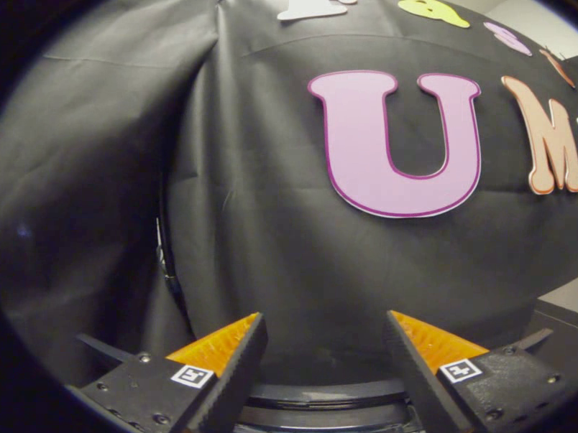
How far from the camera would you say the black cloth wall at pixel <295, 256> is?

approx. 15.0 inches

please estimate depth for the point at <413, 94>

approx. 11.9 inches

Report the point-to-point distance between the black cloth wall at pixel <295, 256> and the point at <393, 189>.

approx. 7.9 inches

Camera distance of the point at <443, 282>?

approx. 12.8 inches

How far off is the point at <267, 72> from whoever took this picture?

approx. 14.7 inches

